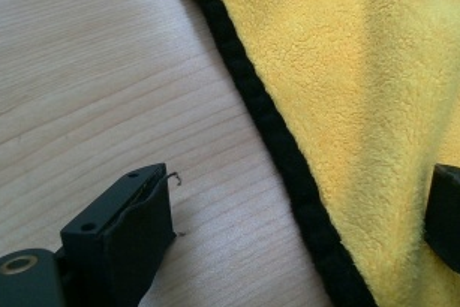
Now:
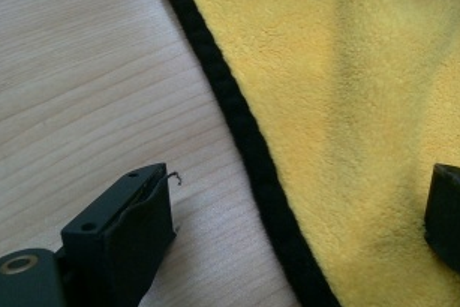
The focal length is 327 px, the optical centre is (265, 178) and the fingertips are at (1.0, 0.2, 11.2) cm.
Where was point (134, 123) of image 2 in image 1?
[157, 138]
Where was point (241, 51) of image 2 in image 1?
[274, 66]
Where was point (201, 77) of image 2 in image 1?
[229, 90]
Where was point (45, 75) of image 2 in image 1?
[67, 87]
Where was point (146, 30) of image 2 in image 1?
[168, 42]
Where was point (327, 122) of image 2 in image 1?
[362, 132]
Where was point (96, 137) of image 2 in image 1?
[119, 151]
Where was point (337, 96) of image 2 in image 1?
[371, 105]
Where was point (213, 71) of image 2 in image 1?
[246, 86]
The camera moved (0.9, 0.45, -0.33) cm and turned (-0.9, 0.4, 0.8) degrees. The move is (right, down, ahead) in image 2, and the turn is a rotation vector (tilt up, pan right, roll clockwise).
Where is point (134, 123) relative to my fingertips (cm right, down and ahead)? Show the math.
Same point in image 1: (157, 138)
Lens distortion: small
With the camera's turn undone = (157, 138) rotated by (0.9, -0.4, -0.8) degrees = (154, 134)
Parallax in x = 154 - 134 = 20 px
Pixels from centre = 154 - 265 = -111 px
Depth = (focal length · move right - pixels from centre · move ahead) / parallax = (327 · 0.9 - (-111) · (-0.33)) / 20 = (294.3 - 36.63) / 20 = 257.67 / 20 = 12.9 cm
Right of the camera = (x - centre x) · depth / focal length = (134 - 265) · 12.9 / 327 = -5.2 cm
Down from the camera = (y - centre y) · depth / focal length = (123 - 178) · 12.9 / 327 = -2.2 cm
From the fingertips = (right, down, depth) - fingertips = (-5.2, -2.2, 12.9) - (1.0, 0.2, 11.2) = (-6.2, -2.4, 1.7) cm
Between the fingers? no
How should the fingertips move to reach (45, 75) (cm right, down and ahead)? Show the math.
Same point in image 1: (67, 87)
Lens distortion: small
With the camera's turn undone = (67, 87) rotated by (0.9, -0.4, -0.8) degrees = (62, 84)
Parallax in x = 62 - 45 = 17 px
Pixels from centre = 62 - 265 = -203 px
Depth = (focal length · move right - pixels from centre · move ahead) / parallax = (327 · 0.9 - (-203) · (-0.33)) / 17 = (294.3 - 66.99) / 17 = 227.31 / 17 = 13.4 cm
Right of the camera = (x - centre x) · depth / focal length = (45 - 265) · 13.4 / 327 = -9.0 cm
Down from the camera = (y - centre y) · depth / focal length = (75 - 178) · 13.4 / 327 = -4.2 cm
From the fingertips = (right, down, depth) - fingertips = (-9.0, -4.2, 13.4) - (1.0, 0.2, 11.2) = (-10.0, -4.4, 2.2) cm
Between the fingers? no
